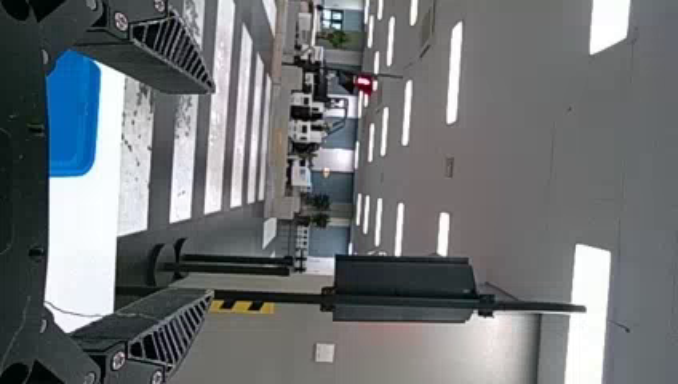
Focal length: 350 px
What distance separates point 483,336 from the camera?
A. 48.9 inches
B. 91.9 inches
B.
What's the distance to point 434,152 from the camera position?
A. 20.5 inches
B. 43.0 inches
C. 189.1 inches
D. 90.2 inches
C.
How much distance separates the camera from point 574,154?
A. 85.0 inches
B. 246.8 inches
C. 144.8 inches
A.
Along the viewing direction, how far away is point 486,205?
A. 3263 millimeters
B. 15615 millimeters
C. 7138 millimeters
A.
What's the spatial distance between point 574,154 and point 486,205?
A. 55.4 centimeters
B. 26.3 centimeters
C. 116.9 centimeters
C.
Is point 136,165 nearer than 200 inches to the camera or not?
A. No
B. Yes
B.
